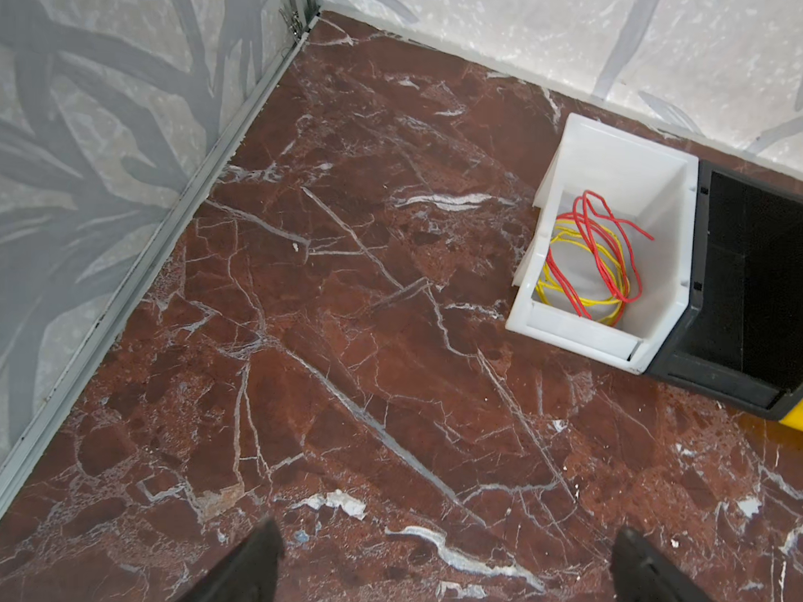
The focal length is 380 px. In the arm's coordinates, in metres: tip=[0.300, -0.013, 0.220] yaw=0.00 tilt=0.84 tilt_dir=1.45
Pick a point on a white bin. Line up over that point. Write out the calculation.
White bin: at (656, 191)
Spot straight below the gripper: (404, 509)
Error right in the picture ≈ 0.233 m
Error up in the picture ≈ 0.261 m
Picture right, in the arm's axes = (cos(yaw), sin(yaw)) = (cos(0.00), sin(0.00)) = (1.000, 0.000)
Picture up, in the arm's axes = (-sin(yaw), cos(yaw)) = (0.000, 1.000)
Move = error right · picture right + error up · picture up = 0.233 · (1.000, 0.000) + 0.261 · (0.000, 1.000) = (0.233, 0.261) m
Target = tip + move = (0.300, -0.013) + (0.233, 0.261) = (0.533, 0.248) m
Length of the move = √(0.233² + 0.261²) = 0.350 m
Lined up before moving (within 0.02 m)? 0.350 ≥ 0.02, so no
